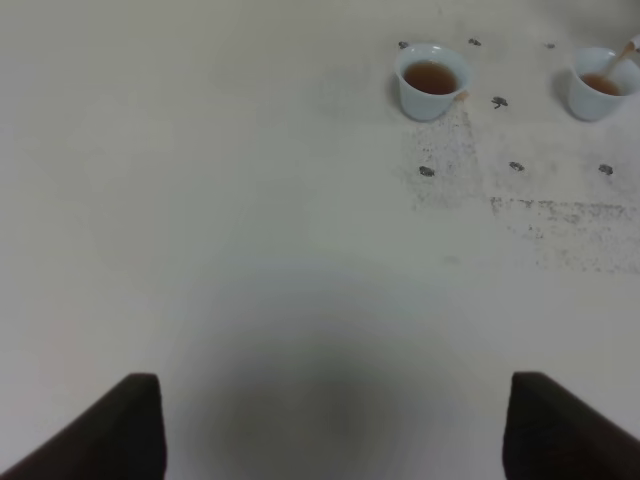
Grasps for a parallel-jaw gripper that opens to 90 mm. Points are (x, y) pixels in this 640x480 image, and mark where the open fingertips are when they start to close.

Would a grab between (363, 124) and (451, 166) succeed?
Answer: No

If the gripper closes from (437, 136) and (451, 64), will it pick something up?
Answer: Yes

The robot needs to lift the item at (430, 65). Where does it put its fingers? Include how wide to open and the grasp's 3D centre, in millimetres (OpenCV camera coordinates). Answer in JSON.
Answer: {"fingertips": [[376, 82], [475, 107]], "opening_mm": 80, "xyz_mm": [79, -118, 482]}

